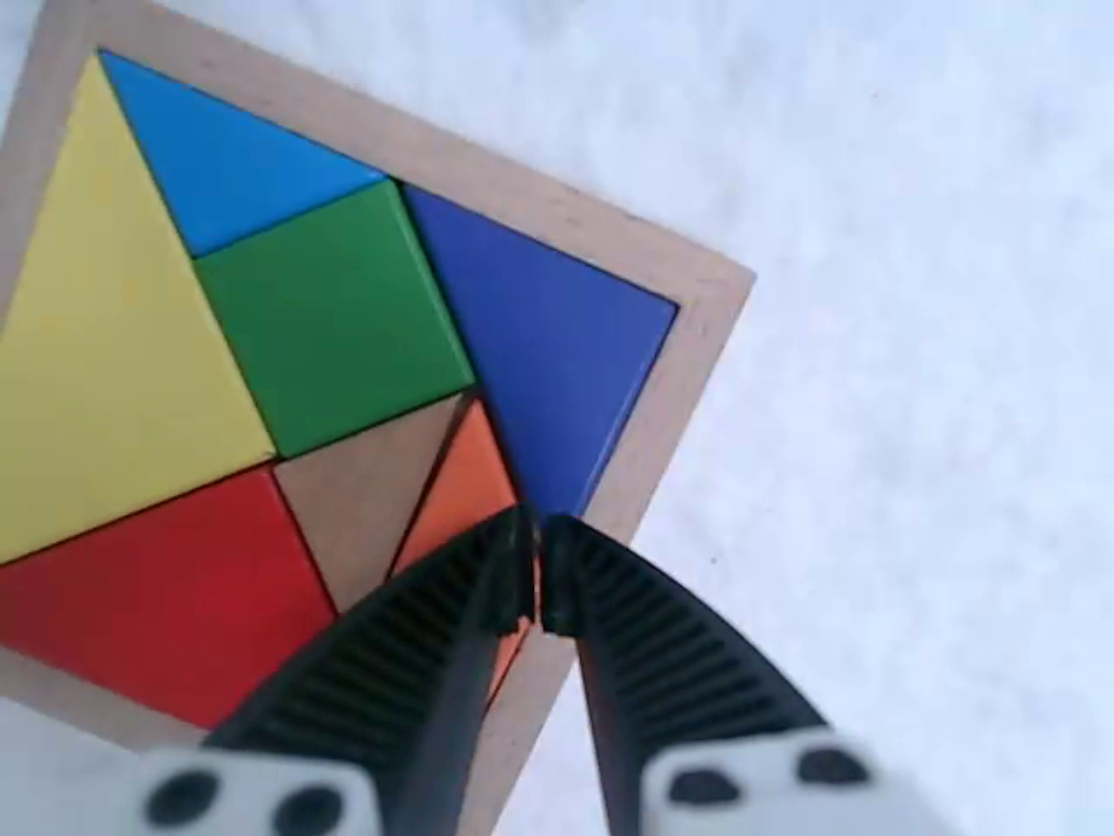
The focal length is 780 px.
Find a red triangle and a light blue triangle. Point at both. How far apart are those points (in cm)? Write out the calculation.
Red triangle: at (157, 601), depth ≈ 13.3 cm
Light blue triangle: at (216, 157), depth ≈ 12.1 cm
Difference across the image ≈ 7.3 cm
Depth difference = 13.3 − 12.1 = 1.2 cm
Straight-line distance = √(difference across the image² + depth difference²) = √(7.3² + 1.2²) = 7.4 cm
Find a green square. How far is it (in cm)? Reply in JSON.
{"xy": [333, 312], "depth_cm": 12.5}
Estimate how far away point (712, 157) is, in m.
0.127
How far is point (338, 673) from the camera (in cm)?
9.2
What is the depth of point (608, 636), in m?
0.098
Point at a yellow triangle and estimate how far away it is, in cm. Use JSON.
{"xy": [98, 366], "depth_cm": 12.6}
